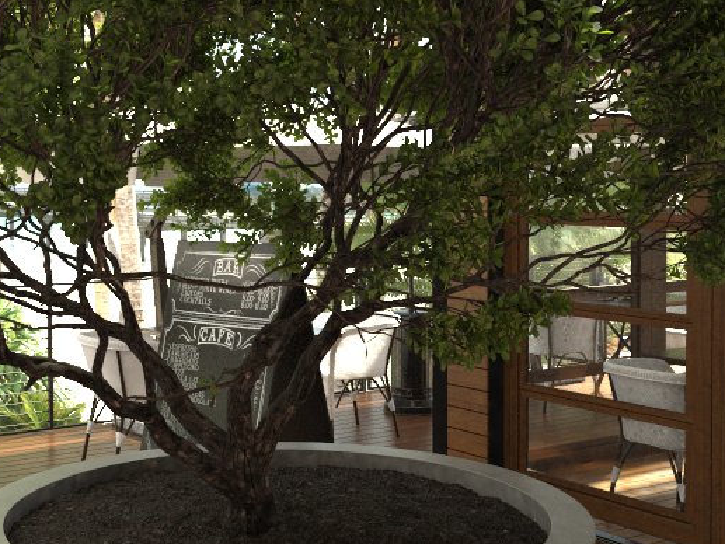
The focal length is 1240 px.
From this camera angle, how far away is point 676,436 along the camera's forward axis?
19.1 ft

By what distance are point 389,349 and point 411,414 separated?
92cm

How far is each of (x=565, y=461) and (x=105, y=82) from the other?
4.97 meters

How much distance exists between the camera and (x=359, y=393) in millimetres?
9736

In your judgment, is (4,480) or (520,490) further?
(4,480)

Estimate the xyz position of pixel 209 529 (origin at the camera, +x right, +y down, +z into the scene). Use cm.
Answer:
(-38, 64, 310)

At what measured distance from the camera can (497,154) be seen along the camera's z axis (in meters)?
2.06

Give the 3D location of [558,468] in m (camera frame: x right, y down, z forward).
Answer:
(0.98, 0.99, 6.43)

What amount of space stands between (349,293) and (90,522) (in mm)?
1513

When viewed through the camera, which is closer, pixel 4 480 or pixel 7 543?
pixel 7 543

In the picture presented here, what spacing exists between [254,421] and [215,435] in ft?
8.39

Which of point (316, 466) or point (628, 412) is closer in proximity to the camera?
point (316, 466)

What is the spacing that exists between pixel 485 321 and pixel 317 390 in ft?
12.5

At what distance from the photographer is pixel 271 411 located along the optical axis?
3087 millimetres

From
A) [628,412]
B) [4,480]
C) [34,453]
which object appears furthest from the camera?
[34,453]

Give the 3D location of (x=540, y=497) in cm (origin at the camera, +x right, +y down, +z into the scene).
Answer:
(48, 61, 344)

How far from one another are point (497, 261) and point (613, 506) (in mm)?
4314

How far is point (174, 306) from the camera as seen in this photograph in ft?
19.9

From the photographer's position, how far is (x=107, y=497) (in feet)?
11.3

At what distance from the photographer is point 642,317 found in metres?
5.93

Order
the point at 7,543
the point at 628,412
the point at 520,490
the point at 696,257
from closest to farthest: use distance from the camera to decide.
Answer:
the point at 696,257 < the point at 7,543 < the point at 520,490 < the point at 628,412

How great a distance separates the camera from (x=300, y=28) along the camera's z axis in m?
1.82

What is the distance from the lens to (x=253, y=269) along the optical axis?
19.1 feet
